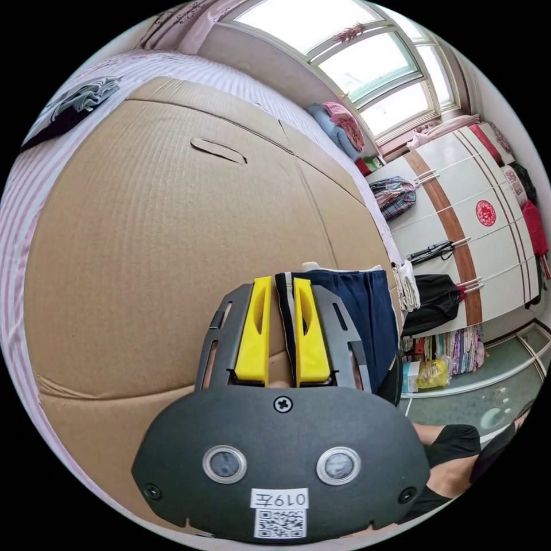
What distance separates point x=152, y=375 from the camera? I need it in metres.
Around 0.146 metres
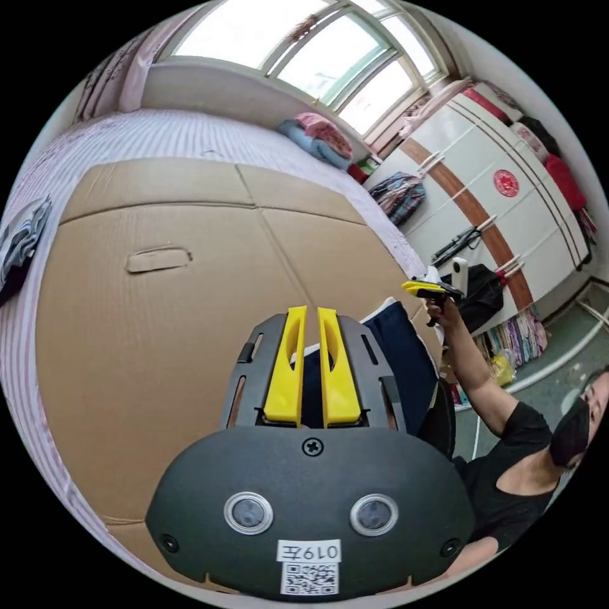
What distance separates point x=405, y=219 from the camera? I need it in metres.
Around 2.706 metres
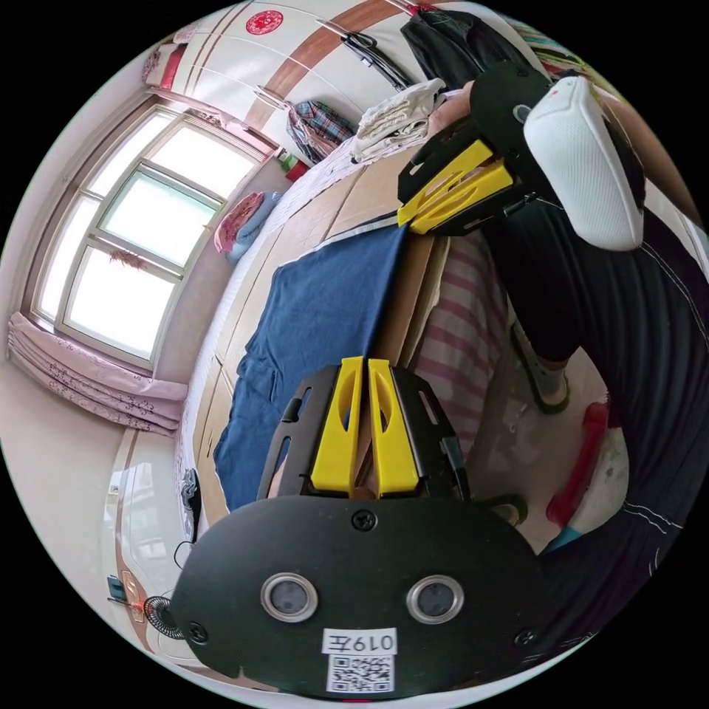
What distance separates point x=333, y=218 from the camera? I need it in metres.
Around 0.576 metres
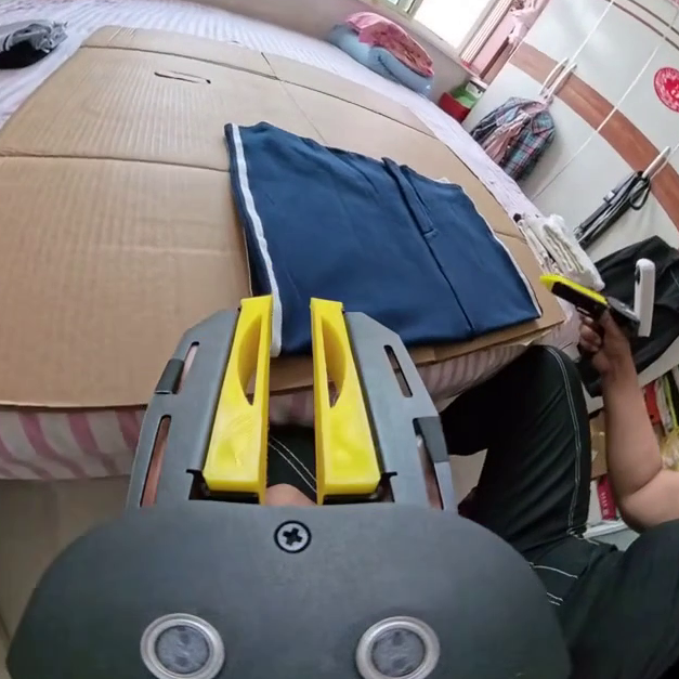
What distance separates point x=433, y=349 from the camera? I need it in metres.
Around 0.528 metres
